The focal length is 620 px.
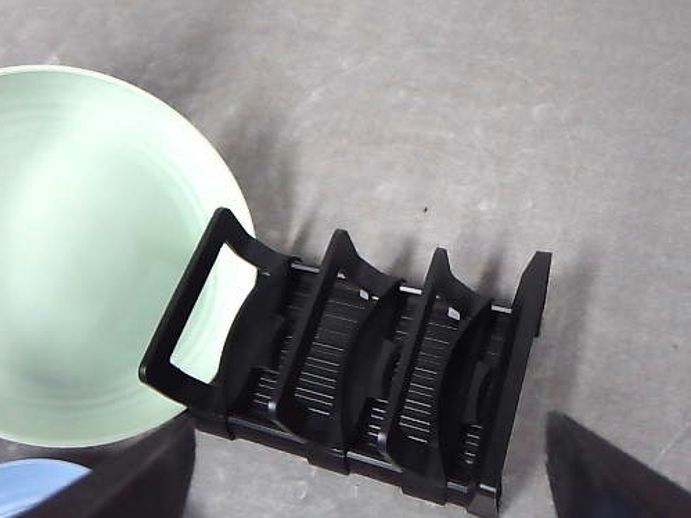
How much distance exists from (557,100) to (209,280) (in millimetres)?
267

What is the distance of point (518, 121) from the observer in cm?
43.4

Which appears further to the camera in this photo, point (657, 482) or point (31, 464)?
point (31, 464)

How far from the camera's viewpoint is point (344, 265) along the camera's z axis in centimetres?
34.0

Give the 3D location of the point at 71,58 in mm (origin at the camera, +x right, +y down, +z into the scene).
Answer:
(-234, -171, 553)

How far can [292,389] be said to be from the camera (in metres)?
0.30

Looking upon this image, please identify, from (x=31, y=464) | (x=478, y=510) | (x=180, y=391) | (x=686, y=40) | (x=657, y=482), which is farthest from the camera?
(x=686, y=40)

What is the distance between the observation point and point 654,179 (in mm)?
390

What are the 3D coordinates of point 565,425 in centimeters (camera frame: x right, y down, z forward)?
(4.0, 3.0, 11.0)

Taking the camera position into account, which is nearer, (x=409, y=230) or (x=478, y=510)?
(x=478, y=510)

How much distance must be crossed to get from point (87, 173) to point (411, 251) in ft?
0.65

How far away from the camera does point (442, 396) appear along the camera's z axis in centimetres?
32.3

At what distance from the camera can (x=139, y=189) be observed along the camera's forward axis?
37.8cm

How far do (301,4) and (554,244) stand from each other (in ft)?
1.00

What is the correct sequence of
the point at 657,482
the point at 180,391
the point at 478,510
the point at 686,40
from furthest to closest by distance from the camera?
1. the point at 686,40
2. the point at 180,391
3. the point at 478,510
4. the point at 657,482

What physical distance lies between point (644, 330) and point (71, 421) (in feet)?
1.02

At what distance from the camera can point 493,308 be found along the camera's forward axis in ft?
1.15

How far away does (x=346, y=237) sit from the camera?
33.6 cm

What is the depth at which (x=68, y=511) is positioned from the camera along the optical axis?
0.09 metres

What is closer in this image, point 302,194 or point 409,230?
point 409,230

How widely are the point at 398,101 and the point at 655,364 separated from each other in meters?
0.25

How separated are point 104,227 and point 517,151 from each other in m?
0.27

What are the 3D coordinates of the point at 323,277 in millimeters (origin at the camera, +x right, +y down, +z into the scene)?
(-11, 10, 318)
